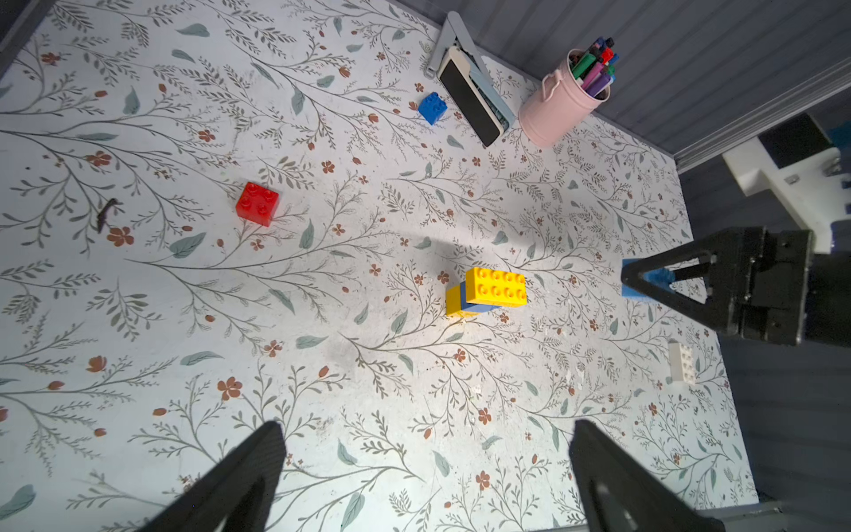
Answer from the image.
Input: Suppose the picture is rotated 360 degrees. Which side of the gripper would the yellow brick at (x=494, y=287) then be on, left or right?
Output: Right.
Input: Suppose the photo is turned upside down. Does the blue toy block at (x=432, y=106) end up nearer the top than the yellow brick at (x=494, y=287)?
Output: No.
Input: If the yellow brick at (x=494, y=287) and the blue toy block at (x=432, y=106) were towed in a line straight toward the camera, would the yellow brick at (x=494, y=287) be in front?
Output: Yes.
